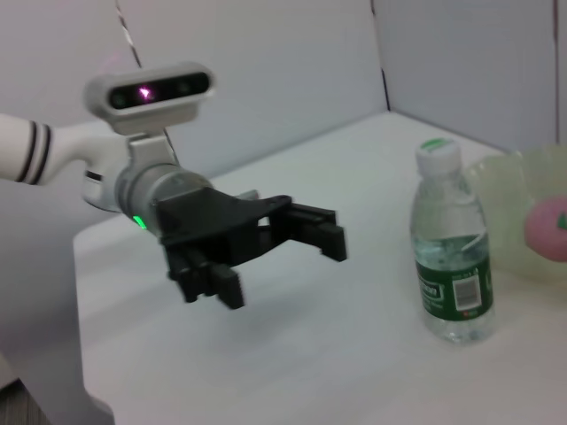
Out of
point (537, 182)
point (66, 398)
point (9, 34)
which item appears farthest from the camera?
point (66, 398)

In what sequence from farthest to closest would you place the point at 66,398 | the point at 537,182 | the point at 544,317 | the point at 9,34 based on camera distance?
the point at 66,398 → the point at 9,34 → the point at 537,182 → the point at 544,317

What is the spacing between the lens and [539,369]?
1.388 feet

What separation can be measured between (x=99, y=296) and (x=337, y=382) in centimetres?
35.8

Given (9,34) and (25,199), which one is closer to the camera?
(9,34)

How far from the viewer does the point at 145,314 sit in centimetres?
61.9

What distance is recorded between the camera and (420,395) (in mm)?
429

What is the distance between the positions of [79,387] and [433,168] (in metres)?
0.865

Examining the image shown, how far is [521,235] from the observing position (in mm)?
550

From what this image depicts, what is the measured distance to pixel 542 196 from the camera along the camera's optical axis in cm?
60.0

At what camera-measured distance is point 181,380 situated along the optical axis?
1.675 feet

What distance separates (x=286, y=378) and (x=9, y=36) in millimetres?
616

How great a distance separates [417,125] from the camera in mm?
905

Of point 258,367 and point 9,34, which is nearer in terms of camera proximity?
point 258,367

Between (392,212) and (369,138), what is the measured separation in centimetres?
26.0

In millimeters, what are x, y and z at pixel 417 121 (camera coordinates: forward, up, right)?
(921, 158, 219)

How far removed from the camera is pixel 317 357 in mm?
491

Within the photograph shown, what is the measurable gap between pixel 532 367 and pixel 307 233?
0.211 m

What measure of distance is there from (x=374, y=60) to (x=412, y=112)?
121mm

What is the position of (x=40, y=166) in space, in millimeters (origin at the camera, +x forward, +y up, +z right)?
(497, 43, -229)

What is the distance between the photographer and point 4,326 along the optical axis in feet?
2.989

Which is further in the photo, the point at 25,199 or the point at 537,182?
the point at 25,199

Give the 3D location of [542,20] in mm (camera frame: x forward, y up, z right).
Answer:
(595, 213, 278)
